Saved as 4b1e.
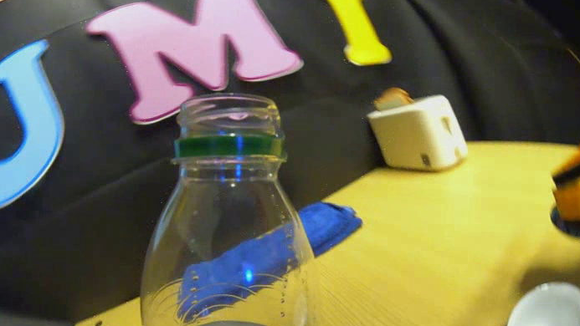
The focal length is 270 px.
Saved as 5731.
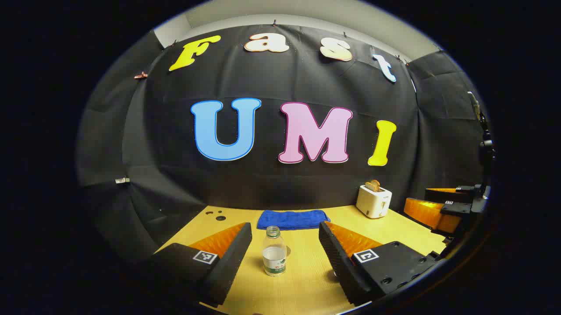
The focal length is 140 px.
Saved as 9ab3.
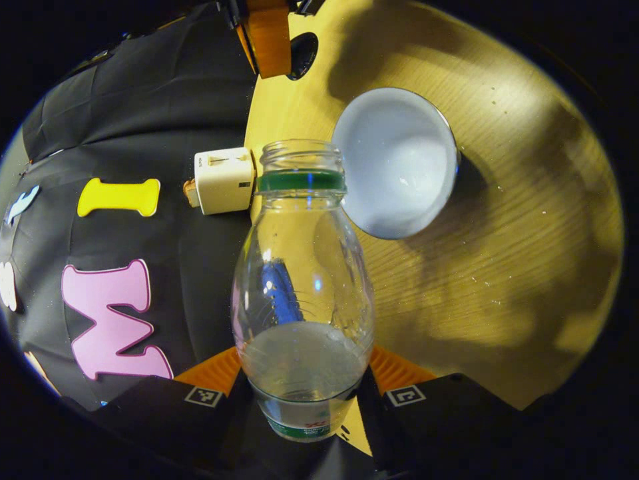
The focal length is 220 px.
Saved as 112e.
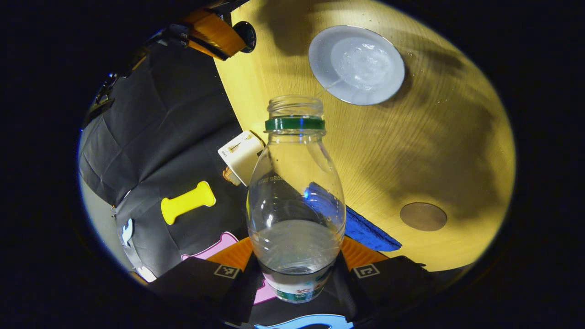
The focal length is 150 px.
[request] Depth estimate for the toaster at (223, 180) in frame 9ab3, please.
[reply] 46.6 centimeters
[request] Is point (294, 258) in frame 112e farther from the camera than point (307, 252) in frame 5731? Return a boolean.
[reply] false
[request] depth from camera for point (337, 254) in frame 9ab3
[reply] 7.6 centimeters
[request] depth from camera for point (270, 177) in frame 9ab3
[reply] 7.5 centimeters
